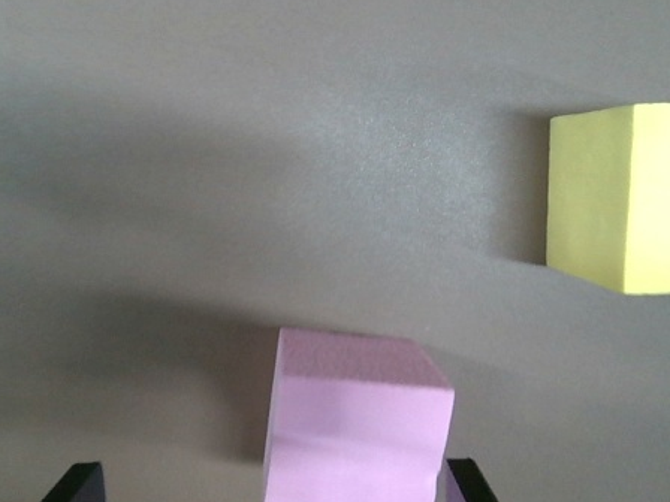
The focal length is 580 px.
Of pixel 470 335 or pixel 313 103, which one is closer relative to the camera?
pixel 313 103

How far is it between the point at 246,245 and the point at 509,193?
113mm

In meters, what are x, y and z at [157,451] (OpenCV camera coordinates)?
(-0.078, 0.088, 0.249)

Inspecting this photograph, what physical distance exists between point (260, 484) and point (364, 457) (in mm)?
80

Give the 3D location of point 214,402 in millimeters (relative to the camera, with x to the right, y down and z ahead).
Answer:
(-52, 66, 248)

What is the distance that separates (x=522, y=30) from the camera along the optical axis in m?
0.238

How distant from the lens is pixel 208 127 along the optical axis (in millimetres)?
232

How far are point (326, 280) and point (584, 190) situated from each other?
0.349ft

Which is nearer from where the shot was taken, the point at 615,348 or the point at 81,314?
the point at 81,314

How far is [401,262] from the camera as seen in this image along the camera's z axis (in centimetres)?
24.7

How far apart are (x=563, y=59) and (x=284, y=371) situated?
0.558ft

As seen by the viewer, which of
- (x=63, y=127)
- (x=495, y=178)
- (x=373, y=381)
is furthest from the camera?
(x=495, y=178)

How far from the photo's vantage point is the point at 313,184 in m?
0.239

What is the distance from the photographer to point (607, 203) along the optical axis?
0.207m

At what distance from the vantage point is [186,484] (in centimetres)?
25.2

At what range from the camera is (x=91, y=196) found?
0.758 feet

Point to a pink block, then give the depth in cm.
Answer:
[356,441], 19.7 cm

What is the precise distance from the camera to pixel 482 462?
264mm
